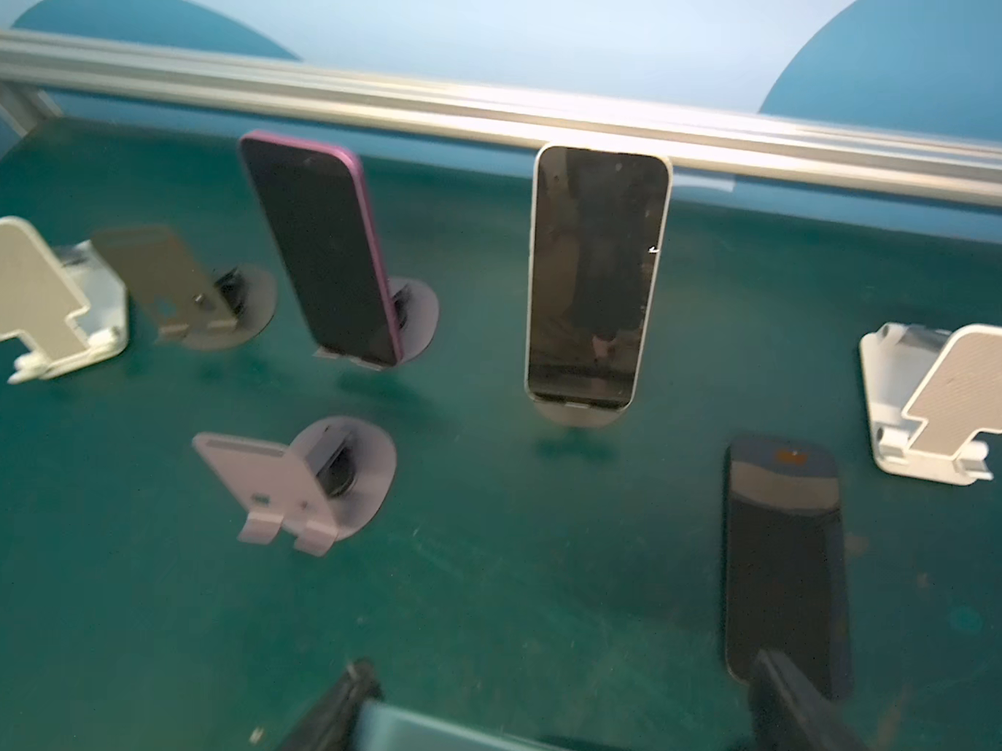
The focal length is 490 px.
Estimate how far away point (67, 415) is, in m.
0.37
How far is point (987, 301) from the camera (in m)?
0.41
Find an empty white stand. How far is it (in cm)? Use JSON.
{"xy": [965, 402], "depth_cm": 30.4}
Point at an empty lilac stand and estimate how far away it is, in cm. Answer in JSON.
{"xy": [297, 485], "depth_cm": 26.7}
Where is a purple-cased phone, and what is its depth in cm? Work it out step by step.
Position in the image: (319, 250)
Edge pixels: (294, 139), (362, 361)
Size in pixels = √((362 - 294)² + (361 - 139)²) = 232 px
Physical size ≈ 14.3 cm
Depth = focal length × physical size / size in pixels = 490 × 14.3 / 232 = 30.2 cm
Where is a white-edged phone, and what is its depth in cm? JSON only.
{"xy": [596, 272], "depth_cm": 27.9}
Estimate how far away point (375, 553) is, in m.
0.32
